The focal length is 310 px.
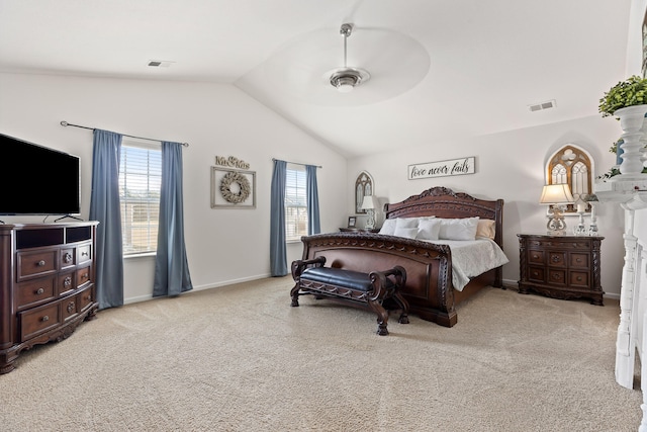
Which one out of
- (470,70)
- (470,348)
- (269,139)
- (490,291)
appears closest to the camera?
(470,348)

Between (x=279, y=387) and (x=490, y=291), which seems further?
(x=490, y=291)

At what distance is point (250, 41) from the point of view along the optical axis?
347 centimetres

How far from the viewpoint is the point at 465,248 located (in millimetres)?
3598

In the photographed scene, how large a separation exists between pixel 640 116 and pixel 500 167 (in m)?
3.71

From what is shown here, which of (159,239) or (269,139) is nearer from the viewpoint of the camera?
(159,239)

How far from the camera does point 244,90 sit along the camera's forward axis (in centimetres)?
507

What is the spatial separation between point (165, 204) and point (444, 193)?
14.4ft

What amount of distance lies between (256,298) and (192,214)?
5.22 ft

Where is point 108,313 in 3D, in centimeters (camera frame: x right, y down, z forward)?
(-247, 112, 353)

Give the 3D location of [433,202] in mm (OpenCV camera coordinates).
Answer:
(1930, -231, 5402)

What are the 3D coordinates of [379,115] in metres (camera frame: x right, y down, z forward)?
(0.92, -1.64, 5.03)

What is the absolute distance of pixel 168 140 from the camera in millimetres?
4301

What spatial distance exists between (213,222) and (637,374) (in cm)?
477

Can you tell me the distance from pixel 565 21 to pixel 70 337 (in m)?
5.47

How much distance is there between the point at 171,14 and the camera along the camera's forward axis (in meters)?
2.67

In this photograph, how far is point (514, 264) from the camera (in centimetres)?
474

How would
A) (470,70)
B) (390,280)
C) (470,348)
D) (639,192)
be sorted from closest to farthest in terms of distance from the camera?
(639,192) → (470,348) → (390,280) → (470,70)

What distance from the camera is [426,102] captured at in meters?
4.48

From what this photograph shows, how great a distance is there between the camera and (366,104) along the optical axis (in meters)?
4.77

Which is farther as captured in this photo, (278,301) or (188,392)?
(278,301)

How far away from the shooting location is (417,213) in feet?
18.3

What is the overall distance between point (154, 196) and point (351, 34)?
3266mm
